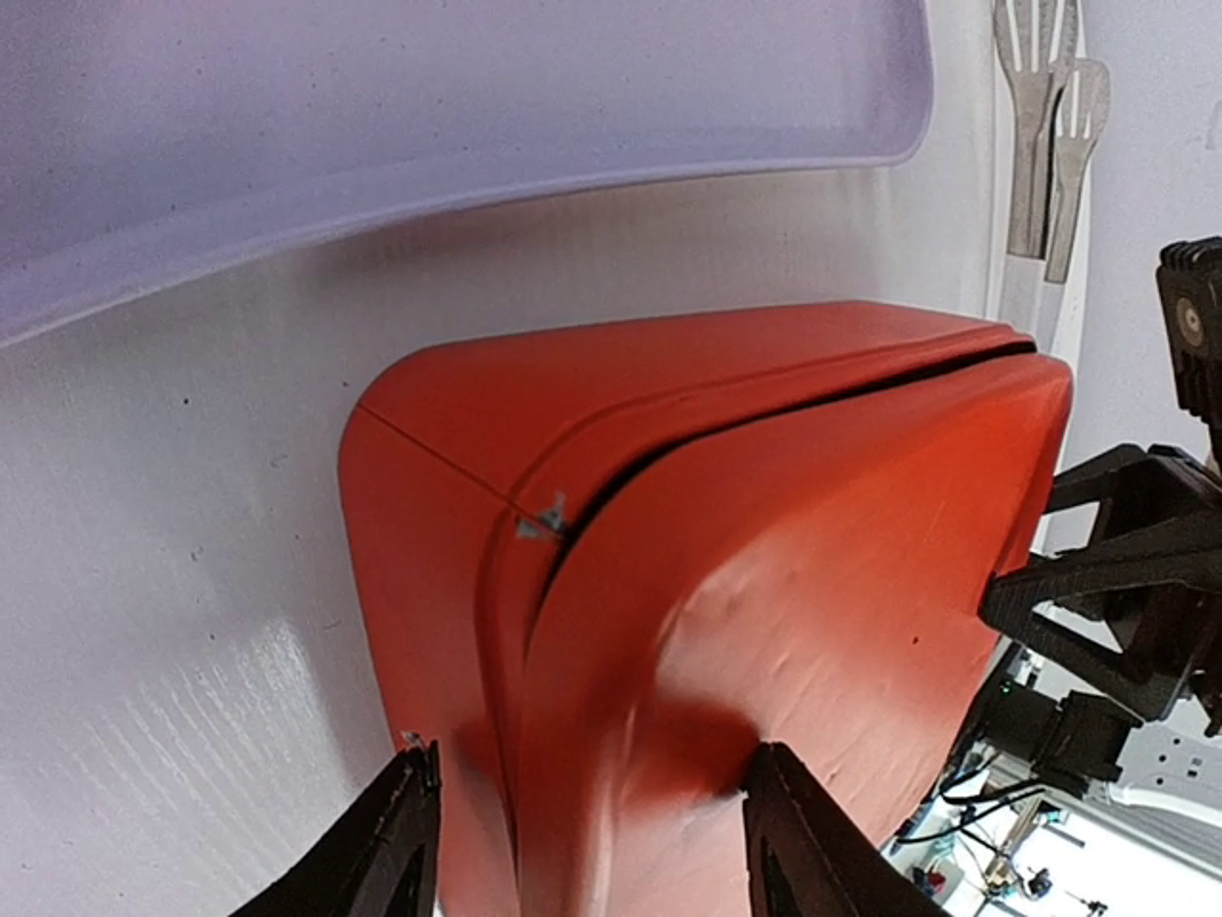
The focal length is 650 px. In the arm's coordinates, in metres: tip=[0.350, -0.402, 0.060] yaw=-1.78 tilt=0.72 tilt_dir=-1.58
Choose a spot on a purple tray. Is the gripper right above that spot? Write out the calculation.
Purple tray: pixel (188, 142)
Going straight down, the gripper lands at: (591, 783)
Gap right in the picture ≈ -0.036 m
Gap up in the picture ≈ 0.099 m
Picture right, in the arm's axes = (cos(yaw), sin(yaw)) = (cos(-1.78), sin(-1.78)) = (-0.208, -0.978)
Picture up, in the arm's axes = (-sin(yaw), cos(yaw)) = (0.978, -0.208)
Move = gap right * picture right + gap up * picture up = -0.036 * (-0.208, -0.978) + 0.099 * (0.978, -0.208) = (0.104, 0.015) m
Goal = tip + move = (0.350, -0.402) + (0.104, 0.015) = (0.454, -0.387) m
Length of the move = sqrt(0.104^2 + 0.015^2) = 0.105 m
Lined up (within 0.02 m)? 0.105 >= 0.02, so no
